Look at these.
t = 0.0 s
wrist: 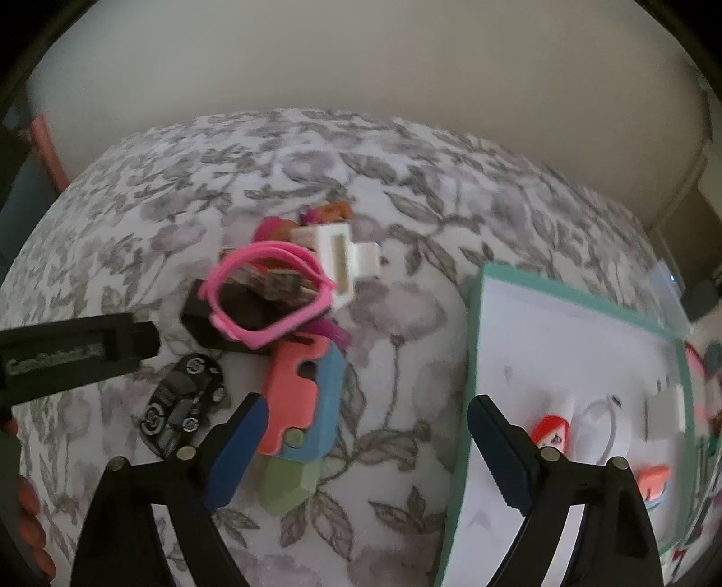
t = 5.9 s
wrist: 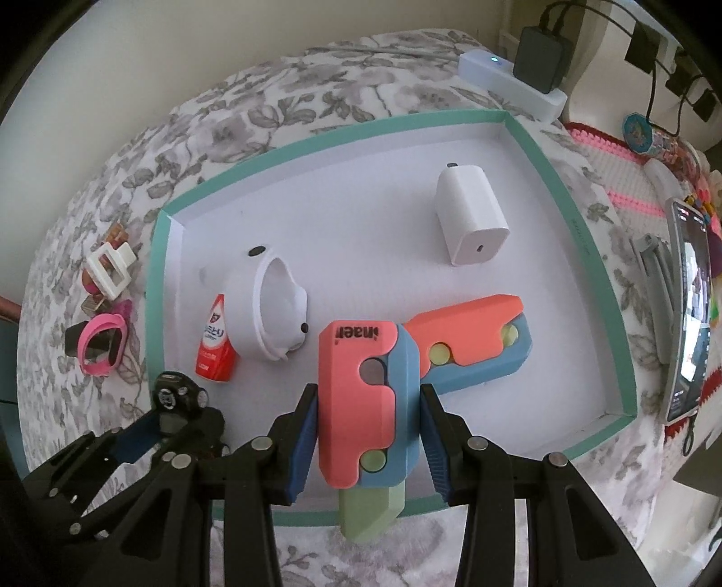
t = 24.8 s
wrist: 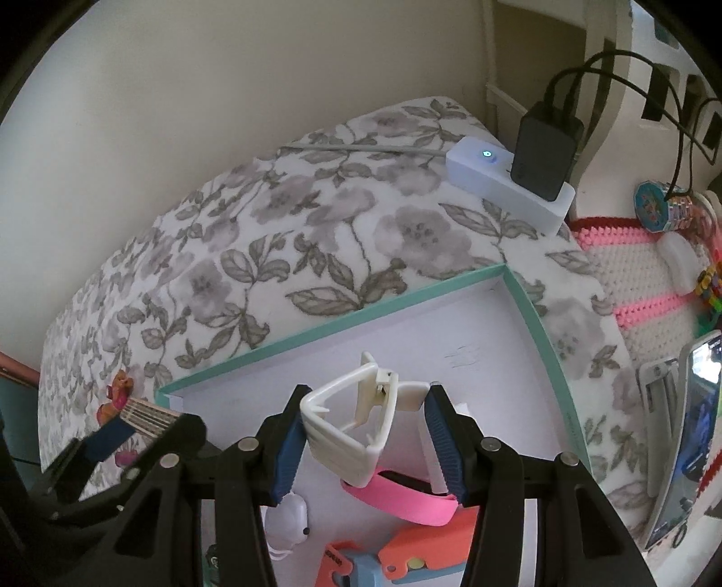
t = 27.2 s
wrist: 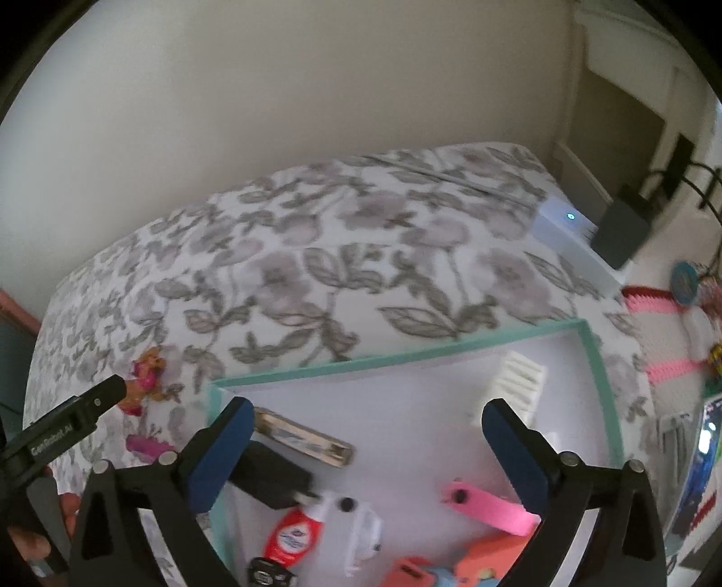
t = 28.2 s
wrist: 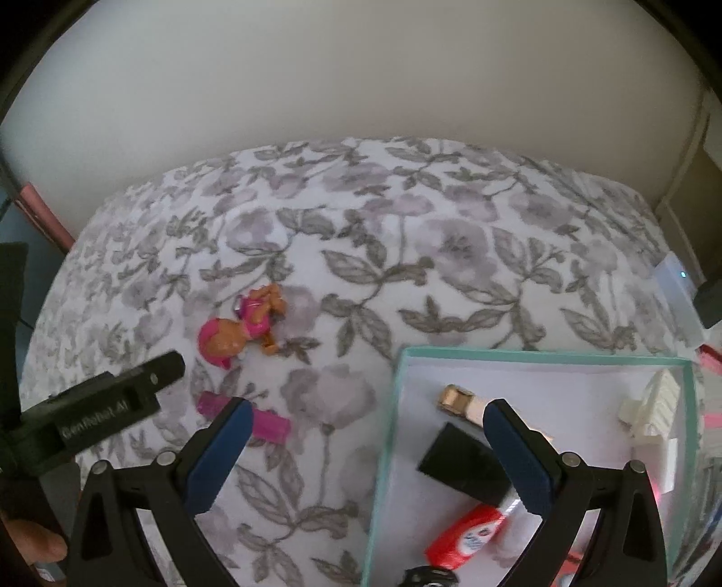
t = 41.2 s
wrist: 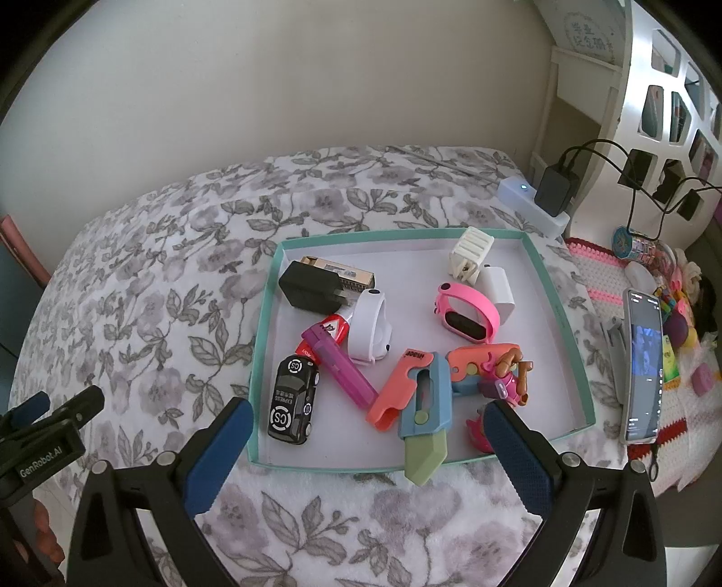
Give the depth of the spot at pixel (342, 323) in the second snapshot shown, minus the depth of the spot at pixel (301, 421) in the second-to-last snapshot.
-7.1 cm
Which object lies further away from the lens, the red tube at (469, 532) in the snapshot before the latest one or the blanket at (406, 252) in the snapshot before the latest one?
the blanket
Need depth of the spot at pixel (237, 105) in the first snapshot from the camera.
roughly 38.5 cm
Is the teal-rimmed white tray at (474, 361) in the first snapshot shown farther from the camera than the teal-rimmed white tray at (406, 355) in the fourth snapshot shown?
no
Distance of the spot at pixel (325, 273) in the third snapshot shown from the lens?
roughly 22.1 cm
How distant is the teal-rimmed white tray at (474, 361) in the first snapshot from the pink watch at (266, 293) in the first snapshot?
roughly 11.5 cm
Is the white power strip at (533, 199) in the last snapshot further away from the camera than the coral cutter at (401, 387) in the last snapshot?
yes
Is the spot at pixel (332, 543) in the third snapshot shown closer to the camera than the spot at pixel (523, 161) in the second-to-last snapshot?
yes
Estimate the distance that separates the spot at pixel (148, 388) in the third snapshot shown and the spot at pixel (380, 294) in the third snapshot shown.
roughly 26.7 cm
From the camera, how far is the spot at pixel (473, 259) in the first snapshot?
roughly 21.2 cm
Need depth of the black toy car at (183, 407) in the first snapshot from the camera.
roughly 12.5 cm
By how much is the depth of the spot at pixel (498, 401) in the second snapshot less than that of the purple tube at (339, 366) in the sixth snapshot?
8.6 cm
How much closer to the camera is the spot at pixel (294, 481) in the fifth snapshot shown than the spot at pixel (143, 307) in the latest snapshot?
14.3 cm
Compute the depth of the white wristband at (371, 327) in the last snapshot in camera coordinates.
roughly 21.3 cm
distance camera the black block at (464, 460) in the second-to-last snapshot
roughly 12.0 cm
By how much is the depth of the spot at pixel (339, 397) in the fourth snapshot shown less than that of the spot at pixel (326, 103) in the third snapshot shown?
11.5 cm
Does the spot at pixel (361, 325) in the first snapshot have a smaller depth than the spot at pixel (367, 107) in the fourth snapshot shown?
yes
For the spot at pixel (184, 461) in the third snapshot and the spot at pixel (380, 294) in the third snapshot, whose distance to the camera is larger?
the spot at pixel (380, 294) in the third snapshot
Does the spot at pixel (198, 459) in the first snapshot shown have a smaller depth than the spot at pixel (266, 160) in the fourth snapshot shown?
yes
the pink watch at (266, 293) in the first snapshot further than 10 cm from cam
yes
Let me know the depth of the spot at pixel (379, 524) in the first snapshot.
roughly 12.2 cm
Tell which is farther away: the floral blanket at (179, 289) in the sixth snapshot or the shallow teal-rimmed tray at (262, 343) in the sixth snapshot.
the floral blanket
